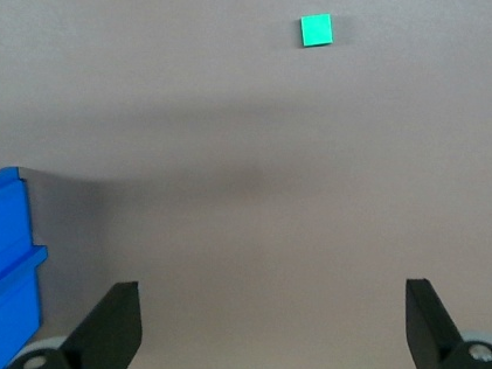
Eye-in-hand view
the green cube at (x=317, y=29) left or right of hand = Right.
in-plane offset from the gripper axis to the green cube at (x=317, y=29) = Right: 1.2 in, then up: 5.0 in.
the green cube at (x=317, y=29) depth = 21.4 in.
